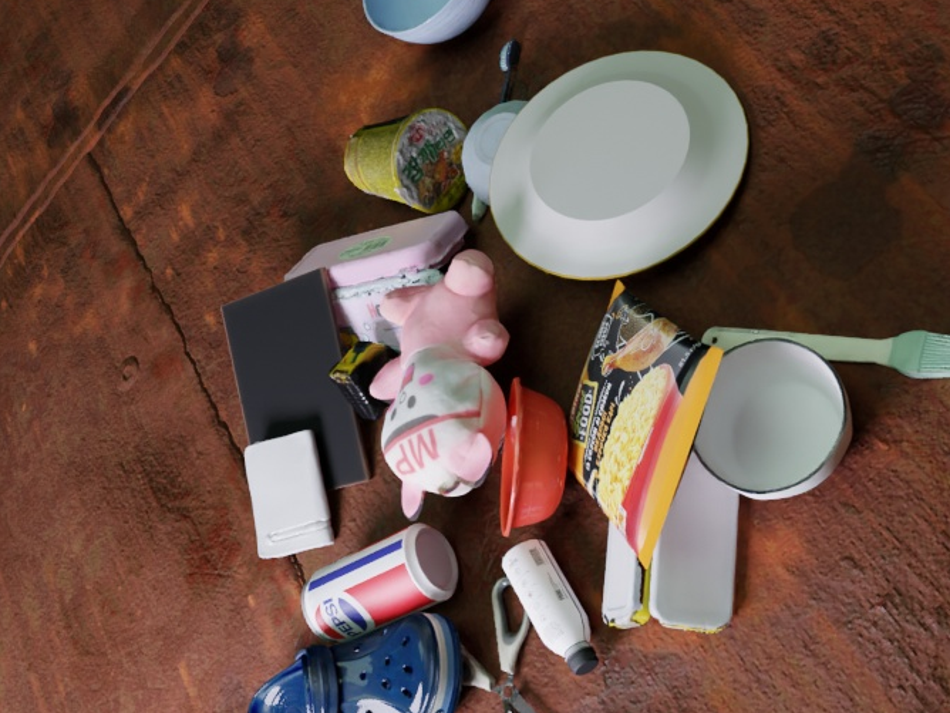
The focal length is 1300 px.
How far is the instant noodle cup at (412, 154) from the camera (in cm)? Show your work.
Edges: (343, 160), (461, 160)
Real size ≈ 11.5 cm
Size in the image = 461 - 343 = 118 px
Depth = focal length · real size / size in the image = 1300 · 11.5 / 118 = 126.7 cm
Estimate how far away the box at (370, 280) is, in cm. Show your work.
Edges: (450, 210), (363, 340)
Real size ≈ 15.2 cm
Size in the image = √((450 - 363)² + (340 - 210)²) = 156 px
Depth = focal length · real size / size in the image = 1300 · 15.2 / 156 = 126.7 cm
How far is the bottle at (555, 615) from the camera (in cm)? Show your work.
Edges: (517, 543), (591, 671)
Real size ≈ 11.8 cm
Size in the image = √((591 - 517)² + (671 - 543)²) = 148 px
Depth = focal length · real size / size in the image = 1300 · 11.8 / 148 = 103.6 cm
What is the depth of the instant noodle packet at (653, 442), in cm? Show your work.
Edges: (716, 347), (638, 562)
Real size ≈ 17.2 cm
Size in the image = √((716 - 638)² + (562 - 347)²) = 229 px
Depth = focal length · real size / size in the image = 1300 · 17.2 / 229 = 97.6 cm
